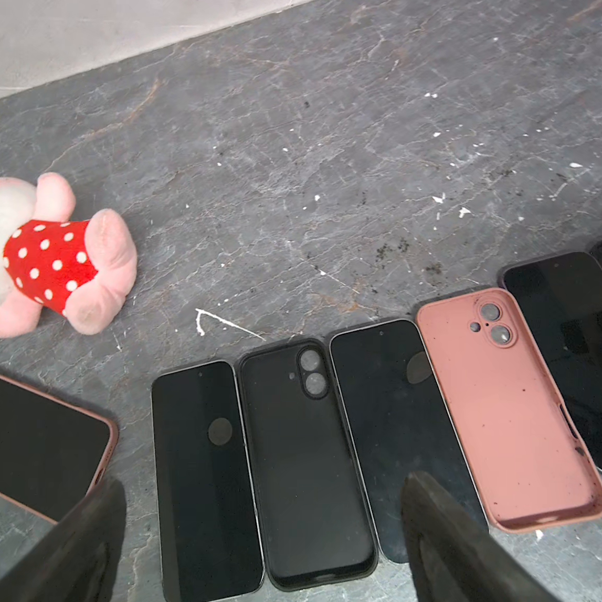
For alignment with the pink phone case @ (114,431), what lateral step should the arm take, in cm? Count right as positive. -11.8
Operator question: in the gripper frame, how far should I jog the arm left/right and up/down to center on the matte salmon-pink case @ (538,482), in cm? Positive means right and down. [+18.3, +11.8]
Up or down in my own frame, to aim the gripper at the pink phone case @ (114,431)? down
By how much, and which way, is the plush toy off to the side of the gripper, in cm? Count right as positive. -19.7
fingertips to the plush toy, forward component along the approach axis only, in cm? 20.8
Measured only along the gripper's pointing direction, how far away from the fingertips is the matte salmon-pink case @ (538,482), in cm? 9.5
